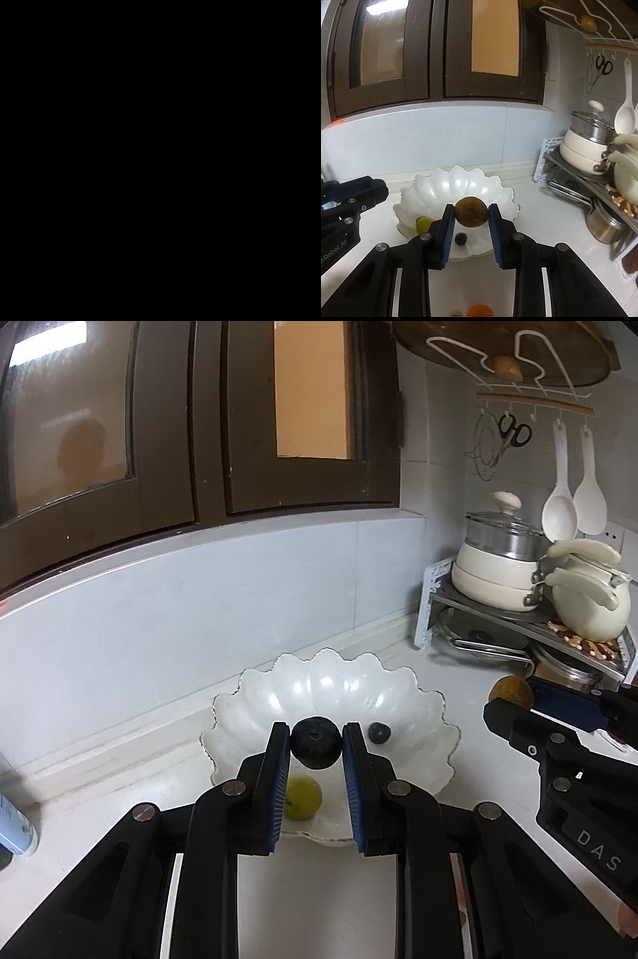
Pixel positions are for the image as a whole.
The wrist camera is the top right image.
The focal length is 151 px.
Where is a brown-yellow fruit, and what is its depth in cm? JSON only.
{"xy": [471, 212], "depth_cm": 11.2}
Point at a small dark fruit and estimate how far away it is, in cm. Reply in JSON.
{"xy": [460, 238], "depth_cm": 28.8}
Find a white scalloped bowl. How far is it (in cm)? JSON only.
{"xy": [430, 193], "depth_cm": 41.0}
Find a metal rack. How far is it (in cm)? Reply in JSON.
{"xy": [598, 180], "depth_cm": 28.4}
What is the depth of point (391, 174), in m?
0.421
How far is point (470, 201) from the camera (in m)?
0.116
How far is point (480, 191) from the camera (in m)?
0.418
